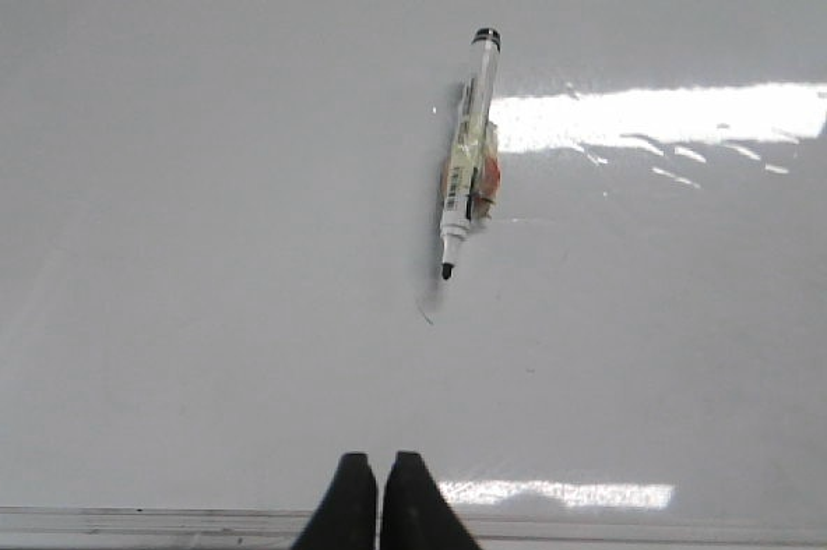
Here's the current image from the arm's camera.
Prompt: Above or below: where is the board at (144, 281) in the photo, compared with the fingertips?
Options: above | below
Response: above

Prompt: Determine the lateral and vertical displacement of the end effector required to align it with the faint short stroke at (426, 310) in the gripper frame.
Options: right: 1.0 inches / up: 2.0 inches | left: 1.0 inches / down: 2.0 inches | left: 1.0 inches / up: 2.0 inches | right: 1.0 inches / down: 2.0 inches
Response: right: 1.0 inches / down: 2.0 inches

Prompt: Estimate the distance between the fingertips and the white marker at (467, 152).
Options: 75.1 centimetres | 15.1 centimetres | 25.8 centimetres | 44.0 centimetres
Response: 25.8 centimetres

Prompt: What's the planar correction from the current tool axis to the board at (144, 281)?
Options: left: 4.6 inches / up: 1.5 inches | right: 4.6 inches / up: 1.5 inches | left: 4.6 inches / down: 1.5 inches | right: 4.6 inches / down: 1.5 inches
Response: left: 4.6 inches / down: 1.5 inches

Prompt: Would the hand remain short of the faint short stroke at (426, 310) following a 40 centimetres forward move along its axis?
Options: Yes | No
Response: No

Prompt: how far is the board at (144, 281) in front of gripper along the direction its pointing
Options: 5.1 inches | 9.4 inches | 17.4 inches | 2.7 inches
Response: 9.4 inches

